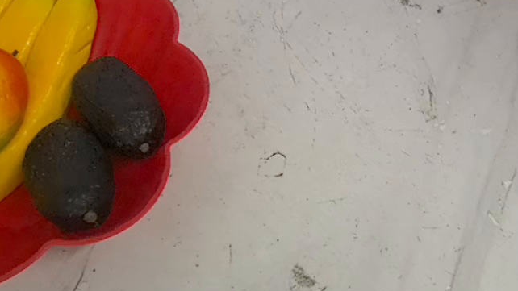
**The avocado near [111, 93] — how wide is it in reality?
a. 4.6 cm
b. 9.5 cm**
a.

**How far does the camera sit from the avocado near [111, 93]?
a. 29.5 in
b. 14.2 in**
b.

